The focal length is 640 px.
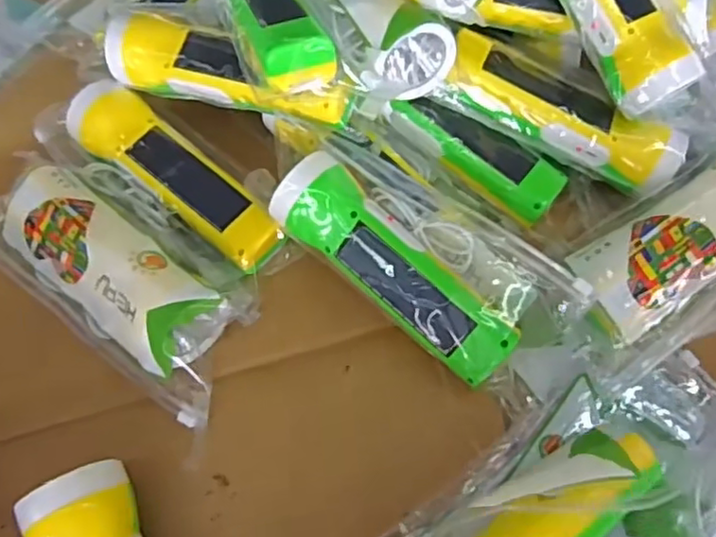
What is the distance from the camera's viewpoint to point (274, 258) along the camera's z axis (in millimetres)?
424

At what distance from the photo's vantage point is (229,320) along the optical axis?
41.3cm

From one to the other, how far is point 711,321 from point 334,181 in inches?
9.81

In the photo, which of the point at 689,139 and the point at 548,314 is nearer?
the point at 548,314

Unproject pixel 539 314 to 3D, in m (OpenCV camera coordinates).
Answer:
(0.105, 0.026, 0.364)

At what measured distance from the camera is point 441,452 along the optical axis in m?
0.37

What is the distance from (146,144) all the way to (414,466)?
272mm

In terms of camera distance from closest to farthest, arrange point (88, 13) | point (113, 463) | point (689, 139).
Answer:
point (113, 463) → point (689, 139) → point (88, 13)

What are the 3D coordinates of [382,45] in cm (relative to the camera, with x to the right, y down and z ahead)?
(1.4, -12.6, 36.3)

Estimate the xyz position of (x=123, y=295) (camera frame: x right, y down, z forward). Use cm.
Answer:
(-13.6, 1.6, 38.4)

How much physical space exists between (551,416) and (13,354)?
0.37m

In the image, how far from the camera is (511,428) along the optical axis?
0.38m

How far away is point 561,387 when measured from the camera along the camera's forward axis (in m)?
0.39

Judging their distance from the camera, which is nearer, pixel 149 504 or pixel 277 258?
pixel 149 504

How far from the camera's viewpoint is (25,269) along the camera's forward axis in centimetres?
43.7

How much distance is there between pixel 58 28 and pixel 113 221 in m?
0.21

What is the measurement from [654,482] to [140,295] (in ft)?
0.96

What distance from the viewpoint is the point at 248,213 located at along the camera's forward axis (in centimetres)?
41.6

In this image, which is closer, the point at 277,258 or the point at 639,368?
the point at 639,368

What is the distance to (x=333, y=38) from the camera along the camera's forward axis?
14.37 inches

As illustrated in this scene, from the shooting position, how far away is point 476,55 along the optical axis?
1.352ft

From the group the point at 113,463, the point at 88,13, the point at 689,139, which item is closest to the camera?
the point at 113,463
